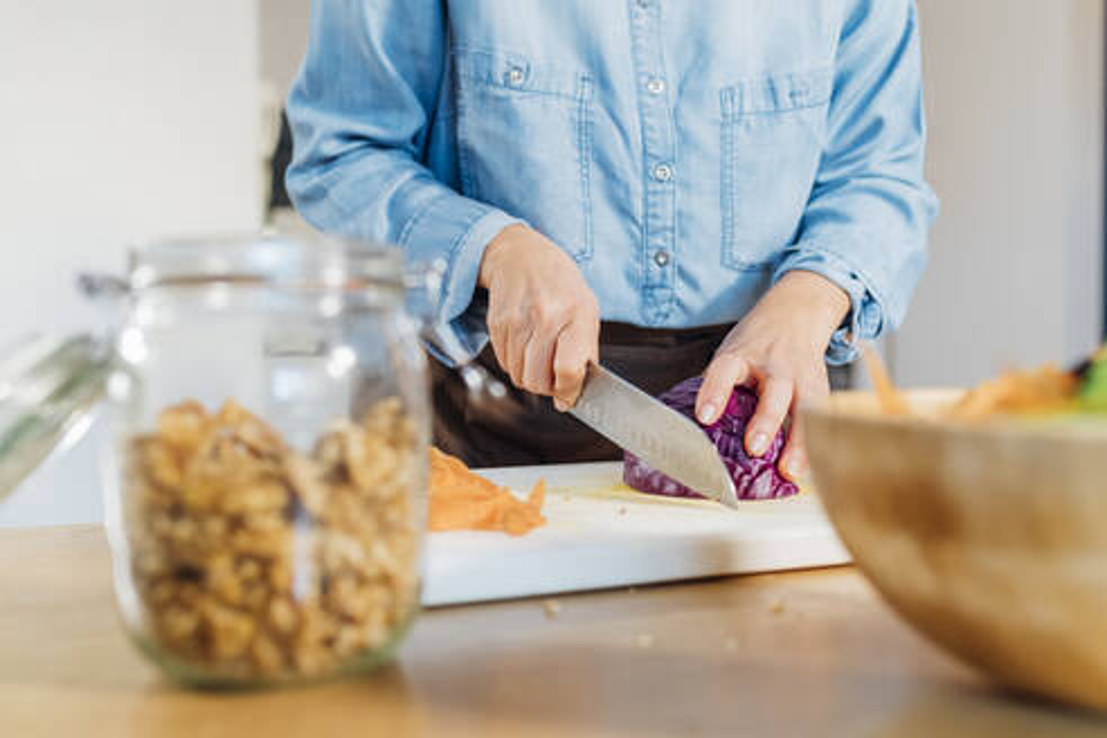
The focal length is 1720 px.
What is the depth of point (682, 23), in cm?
178.7
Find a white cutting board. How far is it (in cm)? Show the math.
Position in the image: (622, 541)
Endpoints: (428, 550), (829, 527)
Apparent size = √((829 - 428)² + (550 - 527)²) = 402 px
Actual size ≈ 28.4 cm
Distance from the camera = focal length × actual size / apparent size = 1720 × 28.4 / 402 = 121.5 cm
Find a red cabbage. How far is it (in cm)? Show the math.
Position in the image: (725, 444)
Endpoints: (626, 453), (779, 455)
Apparent size = √((779 - 626)² + (455 - 453)²) = 153 px
Actual size ≈ 13.1 cm
Distance from the camera = focal length × actual size / apparent size = 1720 × 13.1 / 153 = 147.3 cm
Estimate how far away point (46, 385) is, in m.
0.971
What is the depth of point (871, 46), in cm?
187.8
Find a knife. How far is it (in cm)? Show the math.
Position in the image: (653, 433)
Endpoints: (586, 383), (736, 496)
Apparent size = √((736 - 586)² + (496 - 383)²) = 188 px
Actual size ≈ 15.5 cm
Distance from the camera = focal length × actual size / apparent size = 1720 × 15.5 / 188 = 141.8 cm
